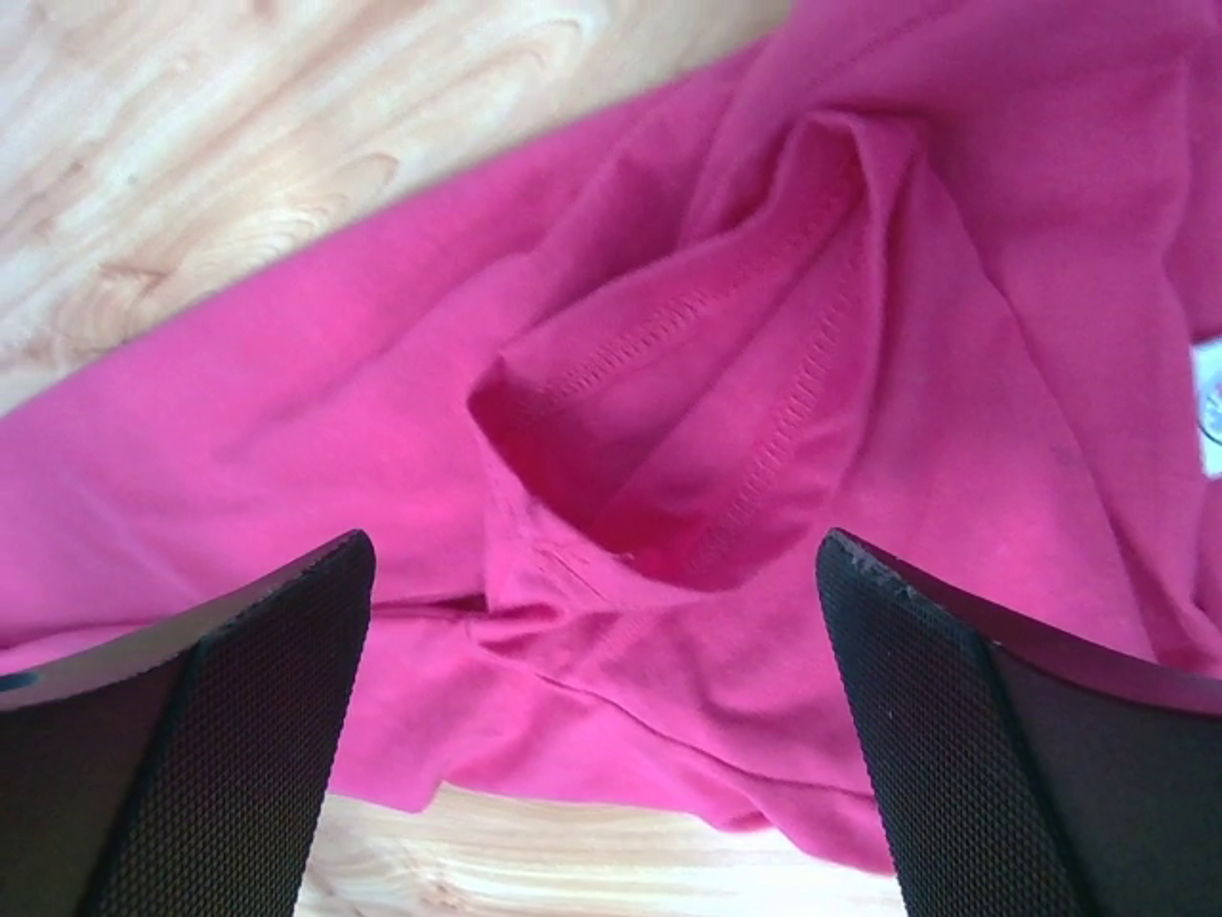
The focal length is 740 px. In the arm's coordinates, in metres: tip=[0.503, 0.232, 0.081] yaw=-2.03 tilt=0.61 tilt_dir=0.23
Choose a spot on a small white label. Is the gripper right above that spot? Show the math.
Small white label: at (1207, 354)
Spot straight below the gripper: (669, 474)
Offset right in the picture ≈ 0.104 m
Offset up in the picture ≈ 0.040 m
Picture right, in the arm's axes = (cos(yaw), sin(yaw)) = (cos(-2.03), sin(-2.03)) = (-0.443, -0.896)
Picture up, in the arm's axes = (-sin(yaw), cos(yaw)) = (0.896, -0.443)
Move = offset right × picture right + offset up × picture up = 0.104 × (-0.443, -0.896) + 0.040 × (0.896, -0.443) = (-0.010, -0.111) m
New position = tip + move = (0.503, 0.232) + (-0.010, -0.111) = (0.493, 0.121) m
Distance to move = √((-0.010)² + (-0.111)²) = 0.111 m
Lined up (within 0.02 m)? 0.111 ≥ 0.02, so no
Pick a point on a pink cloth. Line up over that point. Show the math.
Pink cloth: at (881, 277)
Spot straight below the gripper: (669, 474)
Offset right in the picture ≈ 0.044 m
Offset up in the picture ≈ 0.053 m
Picture right, in the arm's axes = (cos(yaw), sin(yaw)) = (cos(-2.03), sin(-2.03)) = (-0.443, -0.896)
Picture up, in the arm's axes = (-sin(yaw), cos(yaw)) = (0.896, -0.443)
Move = offset right × picture right + offset up × picture up = 0.044 × (-0.443, -0.896) + 0.053 × (0.896, -0.443) = (0.028, -0.063) m
New position = tip + move = (0.503, 0.232) + (0.028, -0.063) = (0.531, 0.169) m
Distance to move = √(0.028² + (-0.063)²) = 0.069 m
Lined up to begin with (within 0.02 m)? 0.069 ≥ 0.02, so no
